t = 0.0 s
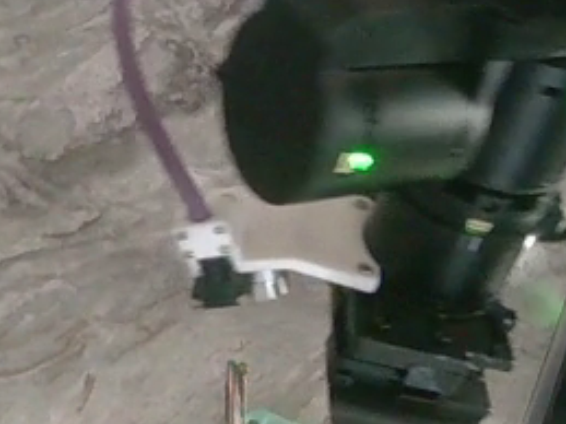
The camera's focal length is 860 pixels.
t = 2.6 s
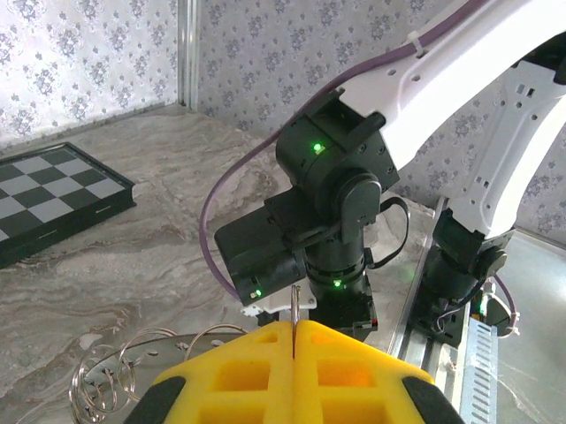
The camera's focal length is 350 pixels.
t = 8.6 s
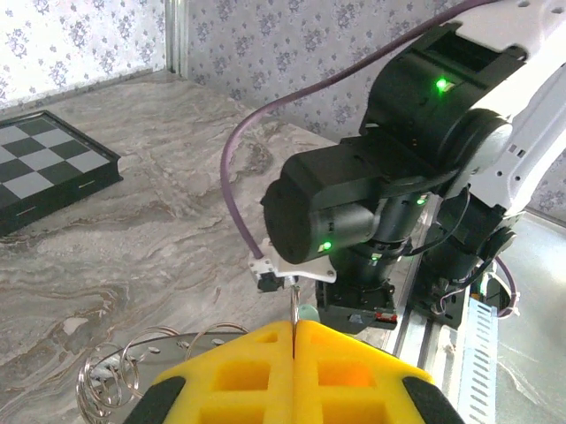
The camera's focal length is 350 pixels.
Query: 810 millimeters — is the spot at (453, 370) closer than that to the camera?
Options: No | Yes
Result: Yes
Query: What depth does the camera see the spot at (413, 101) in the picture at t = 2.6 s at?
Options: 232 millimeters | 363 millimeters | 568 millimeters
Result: 232 millimeters
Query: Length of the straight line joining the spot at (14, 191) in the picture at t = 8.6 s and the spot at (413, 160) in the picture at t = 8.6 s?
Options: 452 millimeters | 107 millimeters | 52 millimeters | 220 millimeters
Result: 452 millimeters
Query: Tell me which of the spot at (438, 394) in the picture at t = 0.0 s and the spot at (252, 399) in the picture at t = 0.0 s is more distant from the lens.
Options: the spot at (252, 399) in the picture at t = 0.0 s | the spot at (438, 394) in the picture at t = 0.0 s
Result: the spot at (252, 399) in the picture at t = 0.0 s
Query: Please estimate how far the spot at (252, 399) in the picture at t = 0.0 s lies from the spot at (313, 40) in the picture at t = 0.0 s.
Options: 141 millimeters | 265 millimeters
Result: 265 millimeters
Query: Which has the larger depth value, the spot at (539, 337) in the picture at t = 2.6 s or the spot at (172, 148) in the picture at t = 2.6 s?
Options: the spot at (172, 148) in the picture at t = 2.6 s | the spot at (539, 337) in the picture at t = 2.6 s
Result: the spot at (172, 148) in the picture at t = 2.6 s
